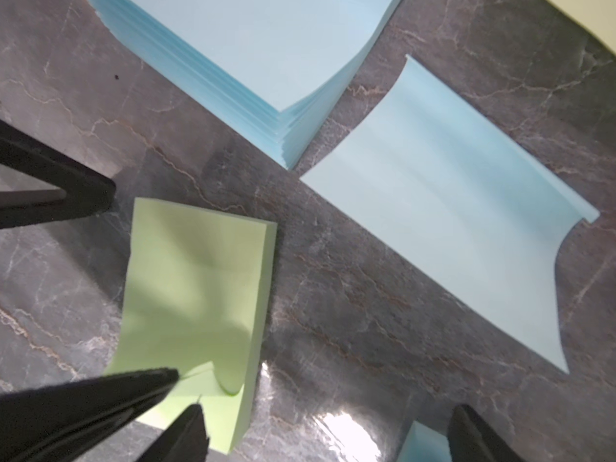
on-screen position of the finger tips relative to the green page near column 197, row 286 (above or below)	below
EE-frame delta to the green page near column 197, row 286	0.047 m to the left, 0.020 m up and 0.036 m forward
